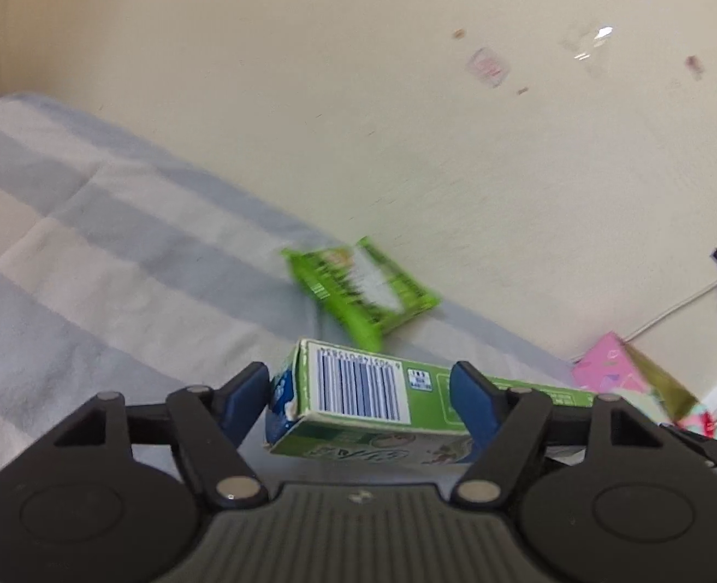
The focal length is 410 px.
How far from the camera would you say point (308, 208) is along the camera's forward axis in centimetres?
38.4

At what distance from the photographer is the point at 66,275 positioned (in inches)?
6.90

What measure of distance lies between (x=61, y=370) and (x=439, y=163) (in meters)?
0.334

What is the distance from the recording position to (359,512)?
56 mm

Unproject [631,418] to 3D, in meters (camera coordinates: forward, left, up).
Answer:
(0.079, -0.066, -0.031)

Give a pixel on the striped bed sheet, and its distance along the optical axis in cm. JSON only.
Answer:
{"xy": [68, 252], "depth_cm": 18.7}

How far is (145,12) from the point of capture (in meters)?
0.270

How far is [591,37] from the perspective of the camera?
0.922ft

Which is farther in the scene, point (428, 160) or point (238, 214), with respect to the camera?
point (428, 160)

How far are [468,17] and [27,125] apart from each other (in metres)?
0.391

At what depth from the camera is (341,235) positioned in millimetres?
398

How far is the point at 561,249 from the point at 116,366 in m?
0.419

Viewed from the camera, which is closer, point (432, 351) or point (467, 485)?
point (467, 485)

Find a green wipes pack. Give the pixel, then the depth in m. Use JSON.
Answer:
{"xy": [363, 290], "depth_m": 0.285}

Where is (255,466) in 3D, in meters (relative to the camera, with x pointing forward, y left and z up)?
(0.159, 0.044, -0.075)

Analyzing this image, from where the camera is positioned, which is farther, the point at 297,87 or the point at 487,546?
the point at 297,87

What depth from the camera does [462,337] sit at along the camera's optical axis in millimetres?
365

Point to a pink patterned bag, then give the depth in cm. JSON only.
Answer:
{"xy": [614, 367], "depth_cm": 39.5}

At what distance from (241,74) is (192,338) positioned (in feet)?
0.797

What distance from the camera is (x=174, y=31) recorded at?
0.933ft
